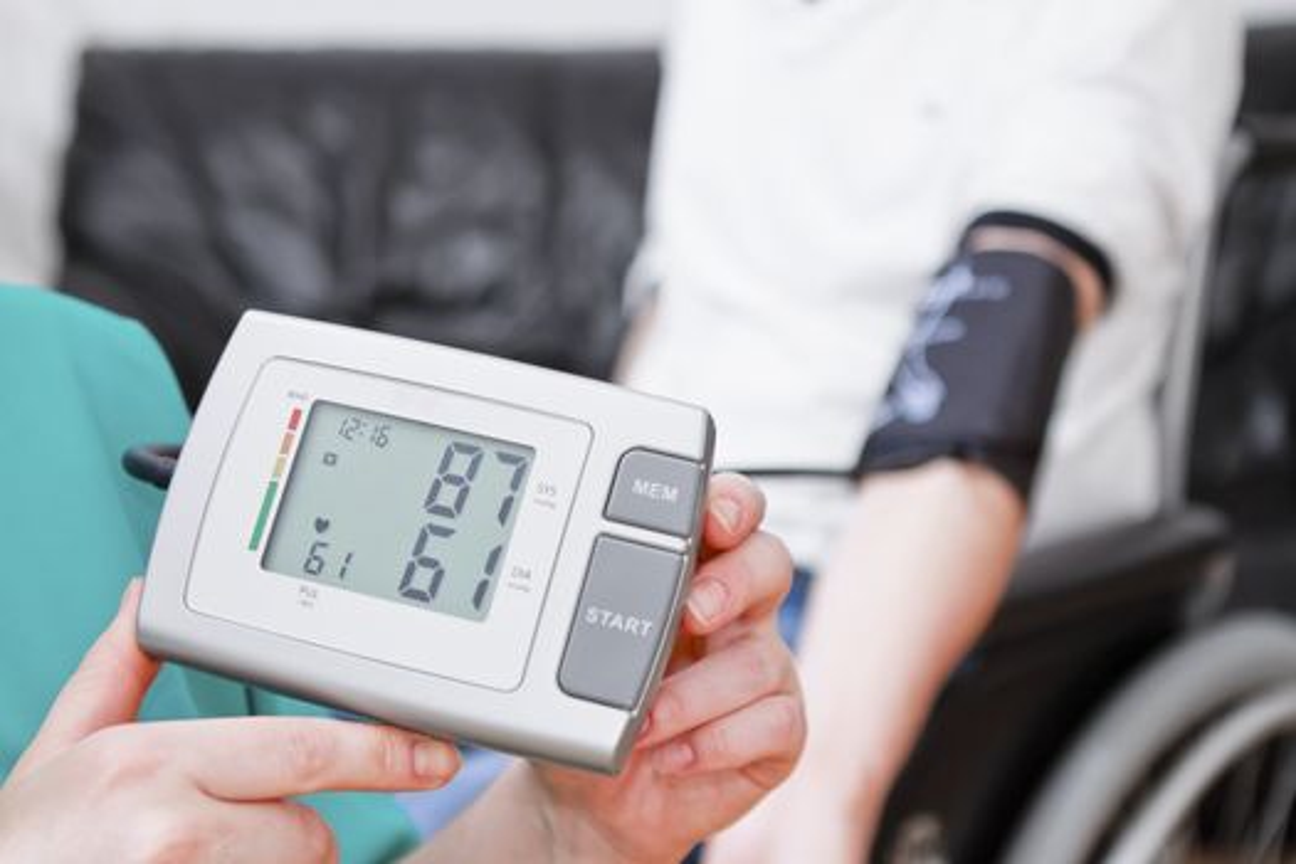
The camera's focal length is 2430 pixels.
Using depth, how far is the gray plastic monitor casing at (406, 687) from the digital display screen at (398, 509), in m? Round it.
About 0.05m, straight-line.
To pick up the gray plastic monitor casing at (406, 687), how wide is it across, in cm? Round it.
Close to 13cm.
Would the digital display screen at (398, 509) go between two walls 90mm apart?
yes
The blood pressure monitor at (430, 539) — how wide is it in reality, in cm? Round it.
Maybe 13cm.
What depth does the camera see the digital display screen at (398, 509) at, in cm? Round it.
About 62cm.
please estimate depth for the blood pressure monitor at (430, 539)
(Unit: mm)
Roughly 617mm.
